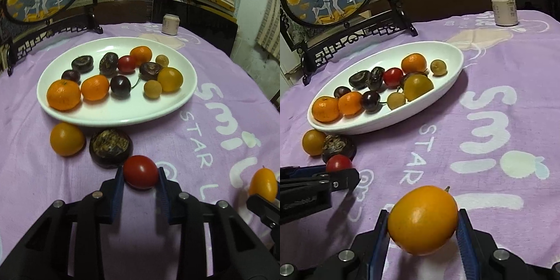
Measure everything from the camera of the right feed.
(1) gripper aperture needed for the yellow-orange fruit at pixel (x=422, y=218)?
a. 101 millimeters b. 63 millimeters c. 39 millimeters
Solution: c
(2) Out of the tomato at pixel (x=338, y=162) and the yellow-orange fruit at pixel (x=422, y=218), which one is the farther away?
a. the tomato b. the yellow-orange fruit
Solution: a
